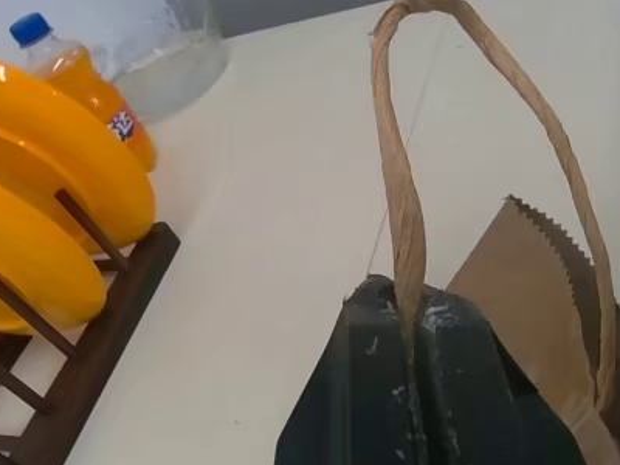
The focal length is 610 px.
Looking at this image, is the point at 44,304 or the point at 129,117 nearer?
the point at 44,304

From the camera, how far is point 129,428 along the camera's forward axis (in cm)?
36.5

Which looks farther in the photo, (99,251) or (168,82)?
(168,82)

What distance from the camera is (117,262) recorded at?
0.418m

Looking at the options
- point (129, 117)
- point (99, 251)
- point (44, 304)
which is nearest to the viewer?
point (44, 304)

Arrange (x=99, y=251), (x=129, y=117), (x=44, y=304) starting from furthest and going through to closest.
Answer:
(x=129, y=117), (x=99, y=251), (x=44, y=304)

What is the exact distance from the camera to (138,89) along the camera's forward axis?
2.001 feet

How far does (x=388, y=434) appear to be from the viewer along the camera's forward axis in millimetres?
60

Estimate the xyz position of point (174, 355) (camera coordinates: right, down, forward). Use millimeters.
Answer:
(-85, 79, 392)

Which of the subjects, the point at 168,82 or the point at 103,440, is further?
the point at 168,82

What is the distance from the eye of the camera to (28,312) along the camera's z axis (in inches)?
13.87

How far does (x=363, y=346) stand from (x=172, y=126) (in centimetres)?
56.8

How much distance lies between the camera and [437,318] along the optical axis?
7.5cm

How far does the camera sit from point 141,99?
24.25 inches

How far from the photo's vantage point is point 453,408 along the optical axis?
6.2 cm

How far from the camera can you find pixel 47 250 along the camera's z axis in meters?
0.331

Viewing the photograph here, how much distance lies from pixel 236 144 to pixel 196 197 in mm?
66

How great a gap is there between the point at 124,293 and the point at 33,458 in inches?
4.45

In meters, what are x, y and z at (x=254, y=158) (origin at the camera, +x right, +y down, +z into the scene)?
(-0.044, -0.060, 0.508)

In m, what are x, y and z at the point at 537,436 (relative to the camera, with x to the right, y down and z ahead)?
(0.023, 0.021, 0.060)

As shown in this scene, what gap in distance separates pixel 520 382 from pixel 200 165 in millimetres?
490

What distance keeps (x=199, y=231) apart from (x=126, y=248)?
0.055 metres

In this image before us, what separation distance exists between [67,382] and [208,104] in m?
0.325
